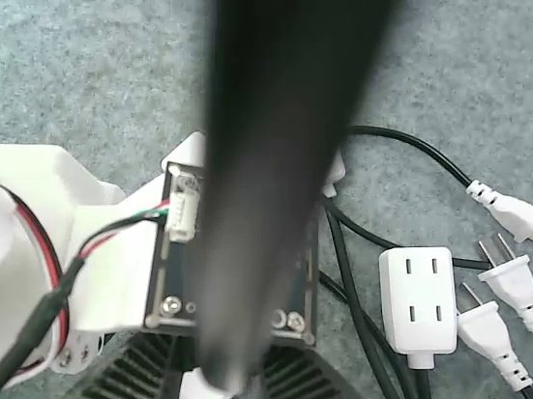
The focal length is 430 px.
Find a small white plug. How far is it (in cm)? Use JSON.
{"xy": [483, 330], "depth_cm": 20.7}
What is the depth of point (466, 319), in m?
0.210
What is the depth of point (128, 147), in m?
0.260
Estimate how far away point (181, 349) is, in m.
0.110
